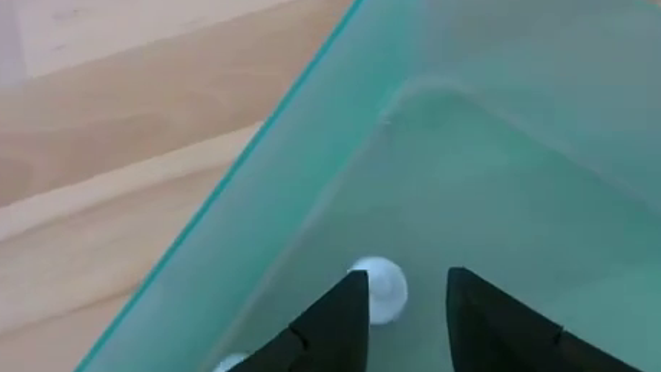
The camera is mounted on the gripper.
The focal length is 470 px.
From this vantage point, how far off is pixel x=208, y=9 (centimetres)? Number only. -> 19.6
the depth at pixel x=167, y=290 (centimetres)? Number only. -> 15.5
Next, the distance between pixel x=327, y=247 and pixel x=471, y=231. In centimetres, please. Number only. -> 5.2
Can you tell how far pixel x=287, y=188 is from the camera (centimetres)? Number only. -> 16.9
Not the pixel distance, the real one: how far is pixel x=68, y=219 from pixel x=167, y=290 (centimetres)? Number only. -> 5.1
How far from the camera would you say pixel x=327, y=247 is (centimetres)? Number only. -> 16.5
